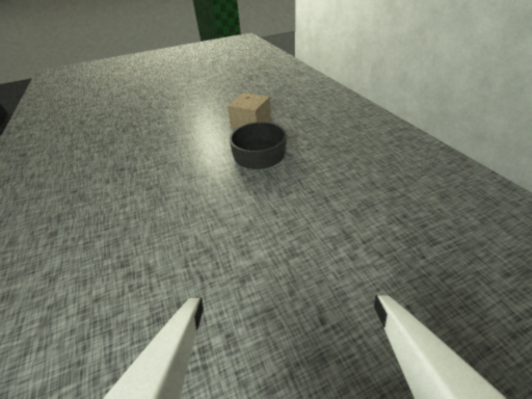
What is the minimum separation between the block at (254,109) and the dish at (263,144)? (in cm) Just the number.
2.4
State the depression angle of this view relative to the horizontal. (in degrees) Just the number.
43
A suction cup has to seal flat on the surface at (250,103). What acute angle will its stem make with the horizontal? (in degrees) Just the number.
89
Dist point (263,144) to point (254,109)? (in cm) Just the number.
7.1
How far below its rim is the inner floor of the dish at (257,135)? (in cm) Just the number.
3.4
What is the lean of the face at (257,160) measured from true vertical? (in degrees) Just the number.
3
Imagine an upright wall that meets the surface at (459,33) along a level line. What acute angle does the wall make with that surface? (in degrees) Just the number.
0
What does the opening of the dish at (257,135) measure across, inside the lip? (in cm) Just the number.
9.1
